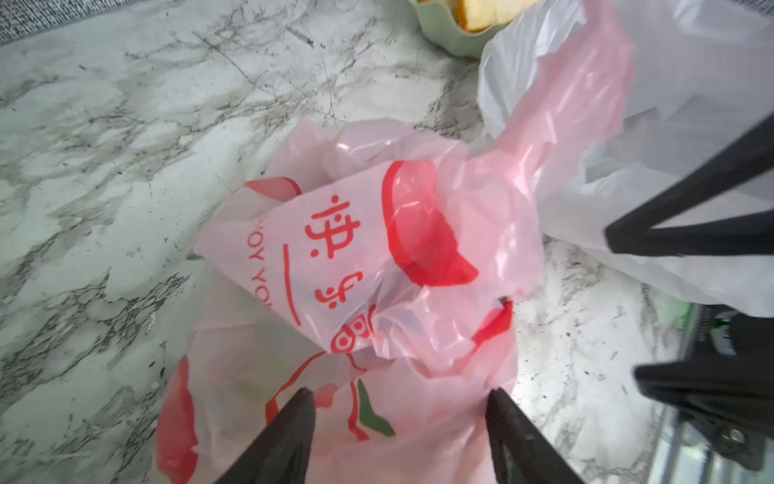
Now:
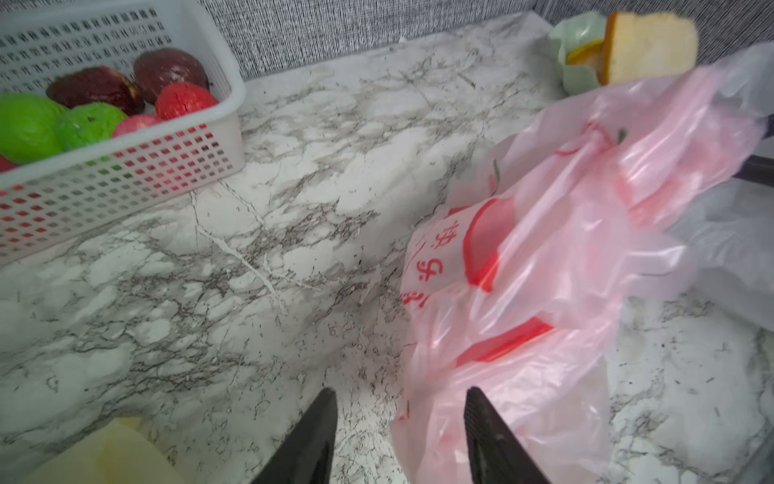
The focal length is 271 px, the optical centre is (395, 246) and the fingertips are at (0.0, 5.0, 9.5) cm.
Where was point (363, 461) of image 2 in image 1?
out of view
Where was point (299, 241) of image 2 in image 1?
[34, 377]
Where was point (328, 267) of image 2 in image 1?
[101, 404]
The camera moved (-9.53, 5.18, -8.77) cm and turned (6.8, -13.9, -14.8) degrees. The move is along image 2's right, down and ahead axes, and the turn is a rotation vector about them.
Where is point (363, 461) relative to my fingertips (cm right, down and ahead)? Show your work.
Same point in image 1: out of view, so can't triangulate
Depth ~ 22.5 cm
Right of the camera ~ -2.7 cm
Down from the camera ~ 16.7 cm
Offset = (right, down, depth) - fingertips = (-2.7, 16.7, 22.5) - (0.0, 5.0, 9.5) = (-2.7, 11.7, 13.0) cm
Is that point where the fingertips would close? no
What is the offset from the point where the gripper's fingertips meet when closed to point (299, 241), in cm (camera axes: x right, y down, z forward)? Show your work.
Same point in image 1: (34, 377)
Lens distortion: small
Corrected for the turn = (34, 377) rotated by (-6.8, 13.9, 14.8) degrees = (146, 309)
Parallax in x = 146 - 299 = -153 px
Pixels from centre = 146 - 395 = -249 px
Depth = (focal length * move right - pixels from centre * move ahead) / parallax = (271 * (-9.53) - (-249) * (-8.77)) / (-153) = (-2582.63 - 2183.73) / (-153) = -4766.36 / (-153) = 31.2 cm
Right of the camera = (x - centre x) * depth / focal length = (299 - 395) * 31.2 / 271 = -11.1 cm
Down from the camera = (y - centre y) * depth / focal length = (241 - 246) * 31.2 / 271 = -0.6 cm
Offset = (right, down, depth) - fingertips = (-11.1, -0.6, 31.2) - (0.0, 5.0, 9.5) = (-11.1, -5.6, 21.7) cm
Is that point where the fingertips would close? no
